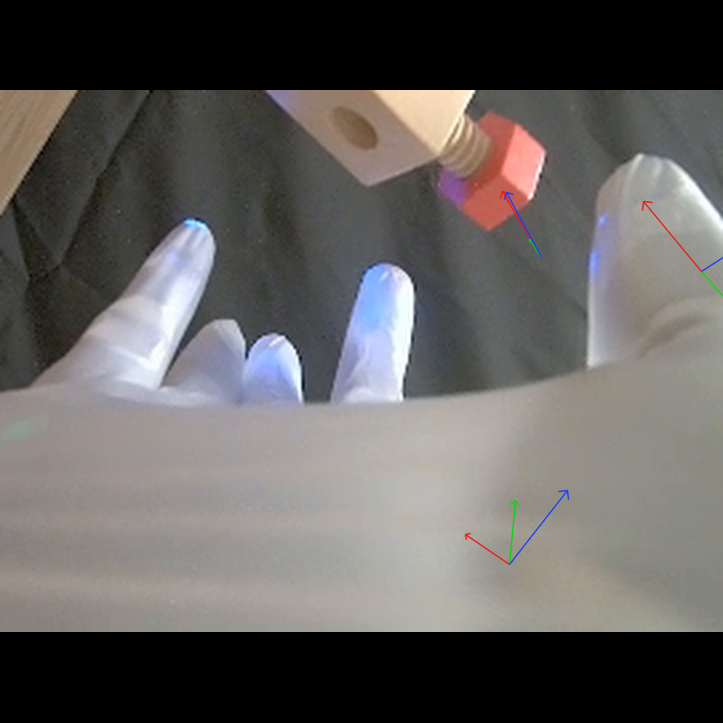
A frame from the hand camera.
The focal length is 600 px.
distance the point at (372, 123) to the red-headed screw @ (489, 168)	3.2 cm
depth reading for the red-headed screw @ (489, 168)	13.7 cm
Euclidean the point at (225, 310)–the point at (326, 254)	11.9 cm
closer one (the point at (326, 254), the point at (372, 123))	the point at (372, 123)
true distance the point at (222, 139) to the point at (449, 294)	29.2 cm
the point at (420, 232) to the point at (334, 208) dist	10.2 cm
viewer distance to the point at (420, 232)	65.9 cm
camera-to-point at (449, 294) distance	68.5 cm
